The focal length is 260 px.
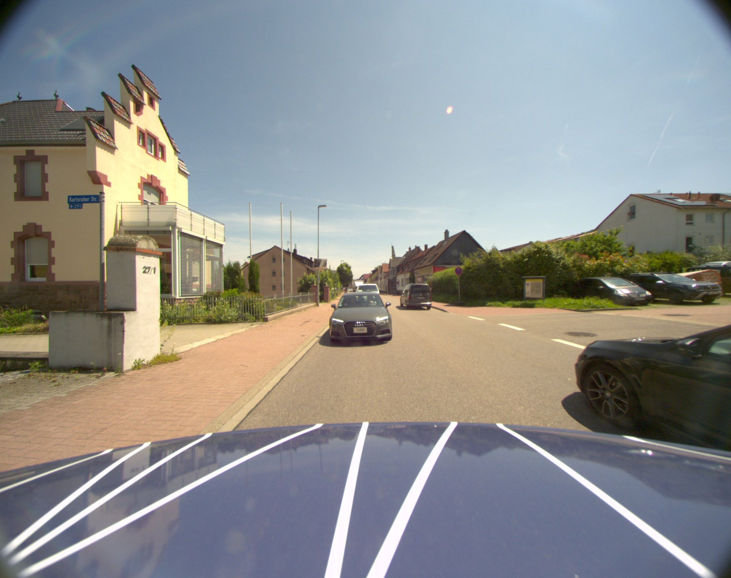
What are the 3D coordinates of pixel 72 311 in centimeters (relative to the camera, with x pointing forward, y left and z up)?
(1170, 1309, -99)

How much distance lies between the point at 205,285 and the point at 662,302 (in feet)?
85.9

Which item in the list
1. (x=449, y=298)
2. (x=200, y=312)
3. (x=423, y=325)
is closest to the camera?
(x=423, y=325)

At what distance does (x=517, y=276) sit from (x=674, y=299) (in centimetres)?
731

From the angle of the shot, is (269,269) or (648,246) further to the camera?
(269,269)

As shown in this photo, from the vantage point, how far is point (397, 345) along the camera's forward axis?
7.47m

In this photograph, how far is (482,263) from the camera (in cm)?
1893

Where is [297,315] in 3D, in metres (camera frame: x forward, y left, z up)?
(15.17, 3.98, -1.53)

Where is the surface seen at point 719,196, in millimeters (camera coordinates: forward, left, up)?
(35874, -48513, 12674)

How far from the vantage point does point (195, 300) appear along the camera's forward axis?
1387cm

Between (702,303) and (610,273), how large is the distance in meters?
4.23

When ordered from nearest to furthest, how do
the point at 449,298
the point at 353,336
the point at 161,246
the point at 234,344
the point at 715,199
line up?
the point at 353,336 → the point at 234,344 → the point at 161,246 → the point at 449,298 → the point at 715,199

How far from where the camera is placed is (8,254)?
466 inches

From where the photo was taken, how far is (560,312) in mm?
13600

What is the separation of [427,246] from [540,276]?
36916 millimetres

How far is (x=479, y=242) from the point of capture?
37.5m

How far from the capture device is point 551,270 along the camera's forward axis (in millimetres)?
17156

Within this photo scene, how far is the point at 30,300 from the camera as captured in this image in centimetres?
1167

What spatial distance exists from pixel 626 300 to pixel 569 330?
823 cm

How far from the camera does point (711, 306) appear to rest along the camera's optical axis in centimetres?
1287

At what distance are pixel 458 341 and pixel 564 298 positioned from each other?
1446 centimetres

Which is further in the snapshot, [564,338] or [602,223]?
[602,223]

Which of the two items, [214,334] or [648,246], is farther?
[648,246]
